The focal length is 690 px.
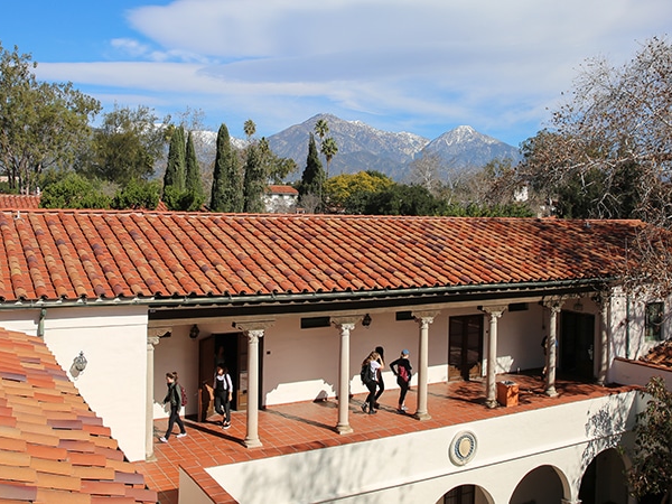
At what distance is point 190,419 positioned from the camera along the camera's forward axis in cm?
1316

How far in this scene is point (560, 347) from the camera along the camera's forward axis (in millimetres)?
17842

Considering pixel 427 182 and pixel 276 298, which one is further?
pixel 427 182

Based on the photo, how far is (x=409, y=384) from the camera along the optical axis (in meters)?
14.8

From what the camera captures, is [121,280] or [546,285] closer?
[121,280]

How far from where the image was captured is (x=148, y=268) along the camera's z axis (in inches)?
427

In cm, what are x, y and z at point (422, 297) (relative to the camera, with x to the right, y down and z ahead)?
(162, 85, 1296)

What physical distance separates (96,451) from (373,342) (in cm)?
1036

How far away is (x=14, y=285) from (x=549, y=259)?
35.3 ft

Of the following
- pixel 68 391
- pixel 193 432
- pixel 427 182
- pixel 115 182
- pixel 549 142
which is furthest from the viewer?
pixel 427 182

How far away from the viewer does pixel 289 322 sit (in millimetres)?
14004

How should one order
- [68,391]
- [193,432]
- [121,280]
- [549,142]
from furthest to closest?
[549,142], [193,432], [121,280], [68,391]

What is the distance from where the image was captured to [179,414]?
485 inches

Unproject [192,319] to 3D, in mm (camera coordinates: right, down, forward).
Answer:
(-2254, 1061, 10800)

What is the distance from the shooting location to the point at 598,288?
1526cm

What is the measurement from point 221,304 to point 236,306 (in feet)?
1.62

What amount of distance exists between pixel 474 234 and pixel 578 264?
2.38 meters

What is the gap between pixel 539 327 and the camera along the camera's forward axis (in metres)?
17.9

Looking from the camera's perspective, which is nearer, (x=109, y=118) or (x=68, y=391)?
(x=68, y=391)

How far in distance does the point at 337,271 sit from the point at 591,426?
5838 millimetres

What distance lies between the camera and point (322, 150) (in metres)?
73.0

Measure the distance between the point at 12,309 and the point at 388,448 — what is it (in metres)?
5.88

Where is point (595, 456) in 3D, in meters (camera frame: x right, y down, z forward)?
(5.24, 4.13, 14.06)
